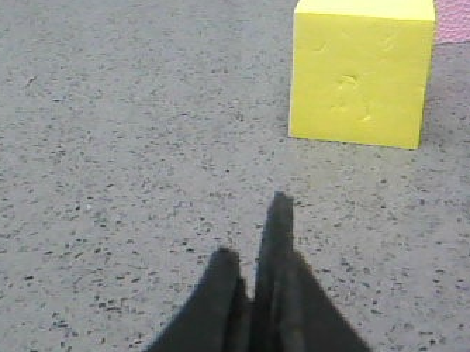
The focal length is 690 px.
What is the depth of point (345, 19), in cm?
29.5
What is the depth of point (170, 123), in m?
0.338
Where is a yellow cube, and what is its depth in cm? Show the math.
Pixel: (365, 33)
Opposite edges: (294, 53), (429, 67)
Apparent size = sqrt((429 - 294)^2 + (67 - 53)^2) = 136 px
Actual size ≈ 5.9 cm
Depth = focal length * actual size / apparent size = 690 * 5.9 / 136 = 29.9 cm
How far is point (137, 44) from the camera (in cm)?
43.6
